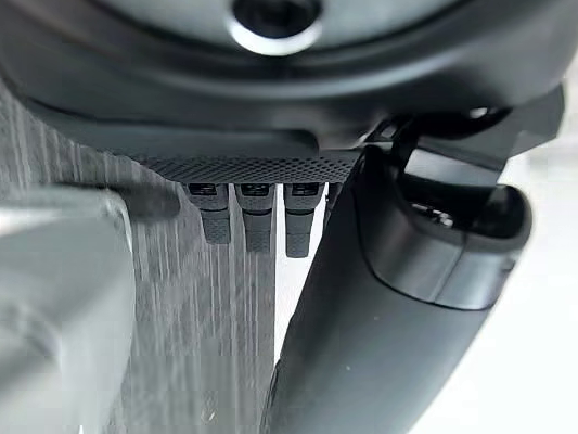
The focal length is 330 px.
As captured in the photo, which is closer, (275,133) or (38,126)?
(275,133)

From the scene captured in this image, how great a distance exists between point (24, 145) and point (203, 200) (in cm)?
48.3

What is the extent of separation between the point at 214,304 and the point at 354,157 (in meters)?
0.614

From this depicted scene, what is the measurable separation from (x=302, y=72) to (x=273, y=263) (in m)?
0.658

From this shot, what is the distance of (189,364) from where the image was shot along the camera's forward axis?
2.100 ft

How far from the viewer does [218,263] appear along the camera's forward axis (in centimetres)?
64.0

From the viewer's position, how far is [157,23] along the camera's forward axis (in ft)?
0.152

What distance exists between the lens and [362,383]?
61mm

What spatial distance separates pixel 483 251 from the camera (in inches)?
1.94

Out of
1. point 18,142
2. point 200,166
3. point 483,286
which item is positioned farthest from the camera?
point 18,142

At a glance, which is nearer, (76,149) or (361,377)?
(361,377)

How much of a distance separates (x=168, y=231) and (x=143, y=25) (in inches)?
22.50

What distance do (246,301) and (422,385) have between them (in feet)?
2.141

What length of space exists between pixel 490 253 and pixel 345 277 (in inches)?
0.89

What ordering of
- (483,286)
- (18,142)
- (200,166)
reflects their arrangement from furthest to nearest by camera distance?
1. (18,142)
2. (200,166)
3. (483,286)

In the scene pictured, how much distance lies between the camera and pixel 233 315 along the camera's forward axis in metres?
0.674

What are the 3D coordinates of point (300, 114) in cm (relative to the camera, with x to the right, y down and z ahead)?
(0.2, -1.7, 5.6)

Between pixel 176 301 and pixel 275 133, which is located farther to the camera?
pixel 176 301

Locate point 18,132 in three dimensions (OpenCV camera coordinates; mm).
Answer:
(-384, -118, 473)

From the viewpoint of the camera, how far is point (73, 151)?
498 millimetres

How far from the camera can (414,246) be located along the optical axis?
0.050 metres

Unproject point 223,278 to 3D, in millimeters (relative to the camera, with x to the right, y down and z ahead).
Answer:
(-132, 125, 651)

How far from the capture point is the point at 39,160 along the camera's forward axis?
48.4 centimetres
